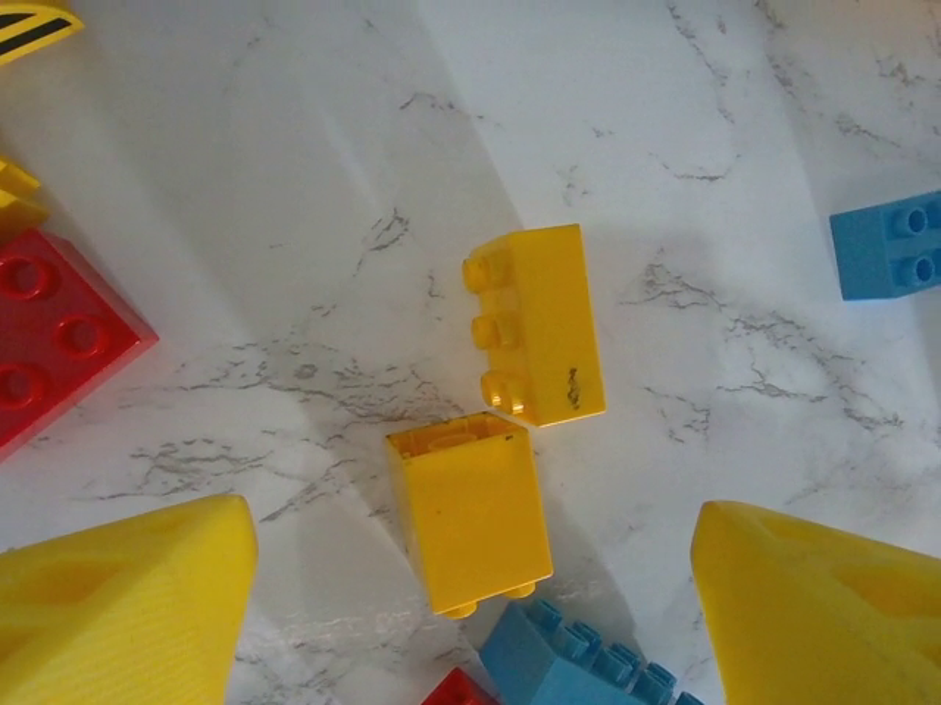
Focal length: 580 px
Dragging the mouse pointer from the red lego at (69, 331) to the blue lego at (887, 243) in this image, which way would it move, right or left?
Right.

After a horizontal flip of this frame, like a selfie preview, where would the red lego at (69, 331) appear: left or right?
Right.

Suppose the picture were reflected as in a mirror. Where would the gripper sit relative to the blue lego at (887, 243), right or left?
Right.

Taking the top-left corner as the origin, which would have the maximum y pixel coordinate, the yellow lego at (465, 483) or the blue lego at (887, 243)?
The yellow lego.

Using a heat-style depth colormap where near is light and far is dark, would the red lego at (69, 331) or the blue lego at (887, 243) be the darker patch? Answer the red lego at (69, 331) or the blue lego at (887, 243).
The blue lego.

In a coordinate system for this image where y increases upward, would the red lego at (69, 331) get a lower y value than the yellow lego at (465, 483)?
No.

